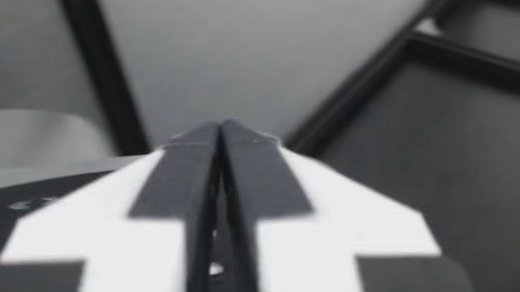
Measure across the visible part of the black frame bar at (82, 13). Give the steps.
Physical size ≈ 2.4 cm
Endpoints: (66, 20), (100, 7)
Apparent size = √((100 - 66)² + (20 - 7)²) = 36 px
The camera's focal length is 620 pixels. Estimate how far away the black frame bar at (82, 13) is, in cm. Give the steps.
Depth = focal length × physical size / apparent size = 620 × 2.4 / 36 = 41.3 cm
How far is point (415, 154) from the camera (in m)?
0.638
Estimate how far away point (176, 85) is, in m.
0.508
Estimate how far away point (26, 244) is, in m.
0.063
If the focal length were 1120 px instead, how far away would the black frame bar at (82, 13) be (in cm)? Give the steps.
Depth = focal length × physical size / apparent size = 1120 × 2.4 / 36 = 74.7 cm
